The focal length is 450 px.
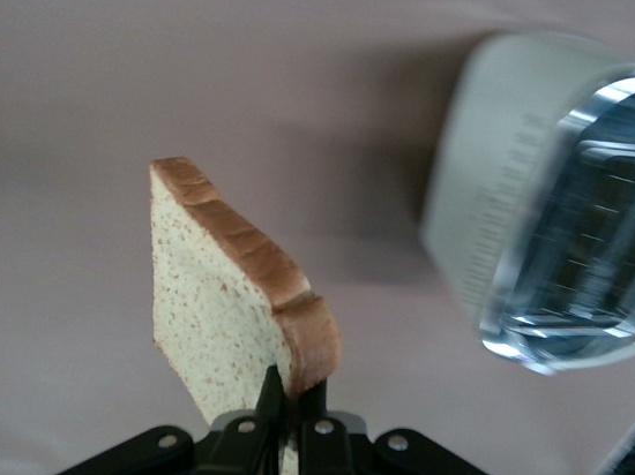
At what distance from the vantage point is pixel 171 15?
0.36 meters

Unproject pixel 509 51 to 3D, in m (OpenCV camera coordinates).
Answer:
(0.154, -0.149, 0.350)

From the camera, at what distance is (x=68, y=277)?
1.600ft

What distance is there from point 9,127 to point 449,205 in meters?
0.40

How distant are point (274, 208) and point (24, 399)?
0.42m

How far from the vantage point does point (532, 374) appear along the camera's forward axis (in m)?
0.69

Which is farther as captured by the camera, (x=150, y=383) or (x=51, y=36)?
(x=150, y=383)

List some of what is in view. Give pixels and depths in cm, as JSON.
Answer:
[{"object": "toaster", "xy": [568, 218], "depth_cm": 30.7}]

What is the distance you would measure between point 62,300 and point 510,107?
0.49 m

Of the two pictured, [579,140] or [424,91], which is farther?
[424,91]

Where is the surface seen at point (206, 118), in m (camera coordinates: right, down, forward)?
(-0.103, -0.111, 0.414)

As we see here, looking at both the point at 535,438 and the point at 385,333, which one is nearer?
the point at 385,333

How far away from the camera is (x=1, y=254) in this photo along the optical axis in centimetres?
46.3

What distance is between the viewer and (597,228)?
1.064ft

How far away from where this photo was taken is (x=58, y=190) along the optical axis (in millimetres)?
434

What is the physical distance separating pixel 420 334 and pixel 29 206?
48.2 cm

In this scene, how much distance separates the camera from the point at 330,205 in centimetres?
48.1

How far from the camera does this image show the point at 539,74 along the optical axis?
1.002ft
